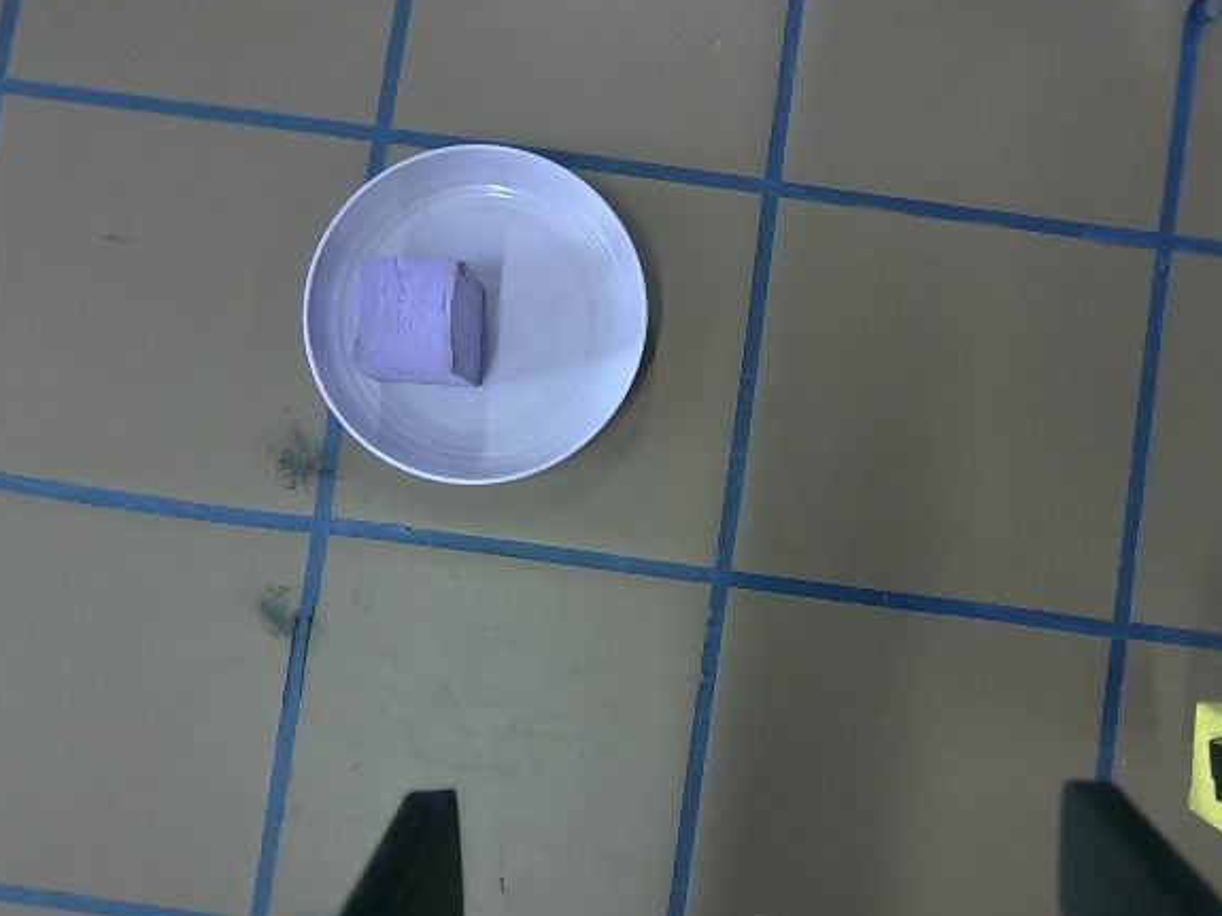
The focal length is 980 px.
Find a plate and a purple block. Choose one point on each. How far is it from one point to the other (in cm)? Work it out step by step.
Plate: at (502, 209), depth ≈ 59.5 cm
Purple block: at (421, 304), depth ≈ 53.1 cm
Difference across the image ≈ 7.4 cm
Depth difference = 59.5 − 53.1 = 6.4 cm
Straight-line distance = √(difference across the image² + depth difference²) = √(7.4² + 6.4²) = 9.8 cm
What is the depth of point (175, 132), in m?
0.60
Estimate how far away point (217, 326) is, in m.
0.59
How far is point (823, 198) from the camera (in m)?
0.60
